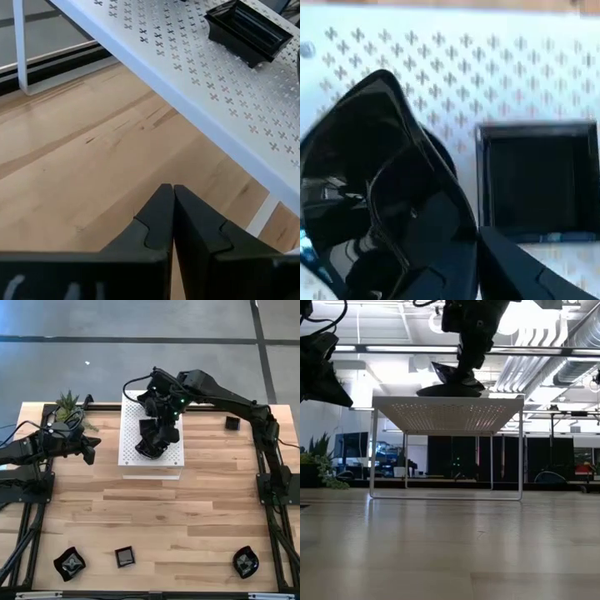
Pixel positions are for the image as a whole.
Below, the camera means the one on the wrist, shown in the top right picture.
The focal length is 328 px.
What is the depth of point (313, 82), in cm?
19.2
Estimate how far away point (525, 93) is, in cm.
19.0
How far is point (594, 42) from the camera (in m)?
0.193
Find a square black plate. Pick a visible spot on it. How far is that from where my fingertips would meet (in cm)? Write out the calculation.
Where the fingertips would meet: pixel (479, 237), depth ≈ 10.9 cm
Square black plate: pixel (538, 182), depth ≈ 17.5 cm
Forward = object depth − fingertip depth = 17.5 − 10.9 = 6.6 cm
Right of the fingertips ≈ 3.8 cm
Down from the fingertips ≈ -1.8 cm
Straight-line distance = √(forward² + right² + down²) = √(6.6² + 3.8² + (-1.8)²) = 7.8 cm
